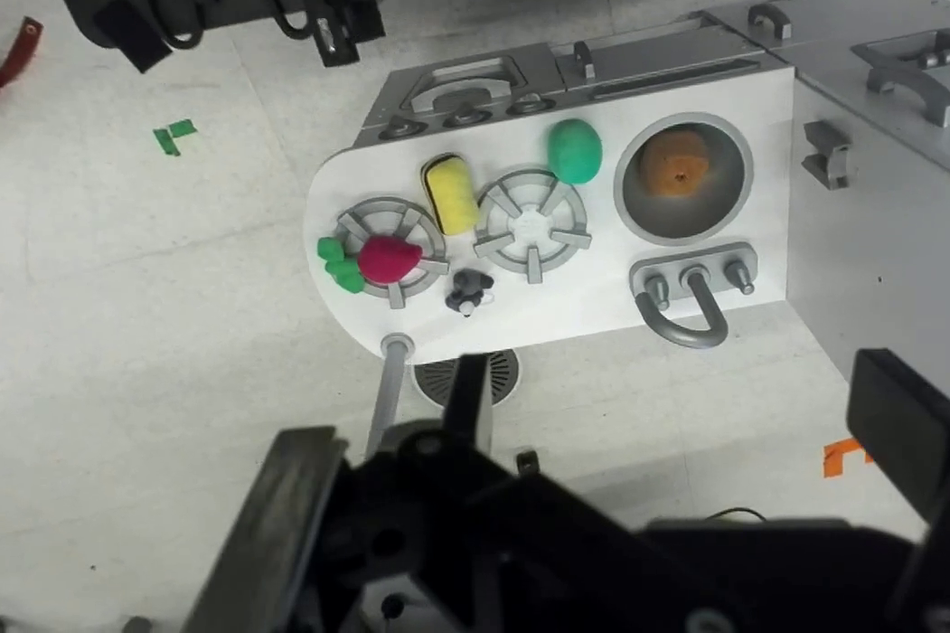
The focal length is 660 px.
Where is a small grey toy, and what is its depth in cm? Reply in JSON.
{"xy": [467, 291], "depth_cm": 81.9}
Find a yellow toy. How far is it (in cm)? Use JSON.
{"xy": [452, 196], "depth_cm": 71.3}
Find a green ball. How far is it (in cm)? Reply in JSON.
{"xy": [575, 150], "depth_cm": 71.7}
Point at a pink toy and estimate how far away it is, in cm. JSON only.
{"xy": [388, 260], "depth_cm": 76.3}
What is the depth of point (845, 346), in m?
0.747
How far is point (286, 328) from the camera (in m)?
1.404
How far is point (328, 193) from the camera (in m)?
0.752
